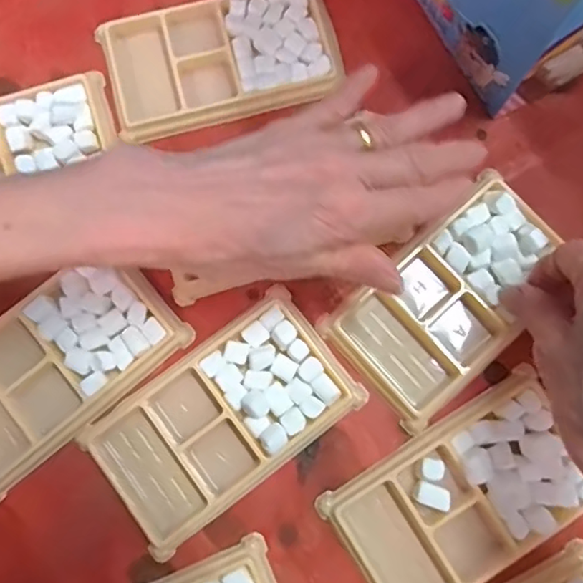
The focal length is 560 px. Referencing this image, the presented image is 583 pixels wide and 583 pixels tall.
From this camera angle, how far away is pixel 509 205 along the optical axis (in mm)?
313

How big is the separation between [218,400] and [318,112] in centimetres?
15.5

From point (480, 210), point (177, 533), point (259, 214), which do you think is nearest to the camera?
point (259, 214)

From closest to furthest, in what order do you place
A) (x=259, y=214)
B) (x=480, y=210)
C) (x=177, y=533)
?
(x=259, y=214) → (x=177, y=533) → (x=480, y=210)

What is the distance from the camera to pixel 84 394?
0.294m

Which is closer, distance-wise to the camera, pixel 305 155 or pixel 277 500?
pixel 305 155

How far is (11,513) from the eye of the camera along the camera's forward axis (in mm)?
299

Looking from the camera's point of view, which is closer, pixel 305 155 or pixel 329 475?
pixel 305 155

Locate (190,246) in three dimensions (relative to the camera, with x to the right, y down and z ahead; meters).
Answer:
(-0.041, -0.018, 0.228)

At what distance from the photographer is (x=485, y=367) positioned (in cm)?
30.8

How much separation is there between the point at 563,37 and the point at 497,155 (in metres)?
0.083

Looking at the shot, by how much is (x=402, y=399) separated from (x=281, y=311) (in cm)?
8.1

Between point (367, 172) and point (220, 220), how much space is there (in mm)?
71

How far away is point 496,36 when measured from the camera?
291 millimetres

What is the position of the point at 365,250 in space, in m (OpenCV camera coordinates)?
(0.033, -0.018, 0.251)

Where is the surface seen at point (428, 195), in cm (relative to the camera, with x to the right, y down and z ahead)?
(6.5, -4.5, 26.4)

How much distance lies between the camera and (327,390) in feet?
0.984

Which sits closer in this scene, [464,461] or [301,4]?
[464,461]

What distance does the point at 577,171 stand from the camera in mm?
327

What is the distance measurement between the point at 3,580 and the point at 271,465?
15.4 cm

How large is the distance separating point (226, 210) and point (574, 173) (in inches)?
8.59

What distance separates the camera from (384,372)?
1.002 feet

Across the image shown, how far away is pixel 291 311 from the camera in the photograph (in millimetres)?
306
